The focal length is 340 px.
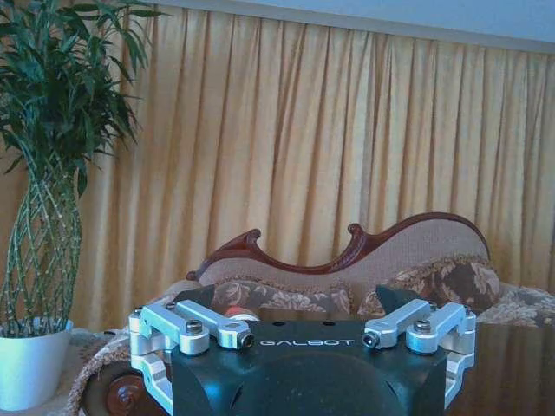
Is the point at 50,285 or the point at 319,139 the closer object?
the point at 50,285

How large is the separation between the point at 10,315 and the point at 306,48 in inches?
93.22

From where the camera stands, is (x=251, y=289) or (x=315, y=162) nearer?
(x=251, y=289)

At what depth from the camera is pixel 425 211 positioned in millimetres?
2457

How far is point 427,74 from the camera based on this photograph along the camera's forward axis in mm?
2526

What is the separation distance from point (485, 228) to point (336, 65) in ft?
5.366

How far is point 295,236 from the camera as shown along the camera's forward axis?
7.962 ft

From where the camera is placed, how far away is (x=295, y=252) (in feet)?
7.983

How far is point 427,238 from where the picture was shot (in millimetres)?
1897

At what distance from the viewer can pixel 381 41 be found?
8.172ft

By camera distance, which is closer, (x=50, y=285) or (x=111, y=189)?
(x=50, y=285)

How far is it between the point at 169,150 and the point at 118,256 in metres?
0.810

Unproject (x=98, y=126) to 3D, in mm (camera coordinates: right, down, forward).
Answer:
(-934, -440, 1749)

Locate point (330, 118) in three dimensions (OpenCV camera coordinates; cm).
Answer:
(36.8, -67.4, 244.7)

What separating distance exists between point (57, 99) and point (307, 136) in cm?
150.6

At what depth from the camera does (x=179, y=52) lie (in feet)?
7.748

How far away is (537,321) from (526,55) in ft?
7.372

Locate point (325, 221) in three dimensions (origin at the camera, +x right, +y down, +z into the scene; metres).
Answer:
(0.327, 0.065, 2.431)

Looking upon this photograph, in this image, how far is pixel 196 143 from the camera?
237.6cm

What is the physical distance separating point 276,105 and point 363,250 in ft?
3.911

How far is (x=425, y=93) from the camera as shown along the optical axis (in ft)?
8.284
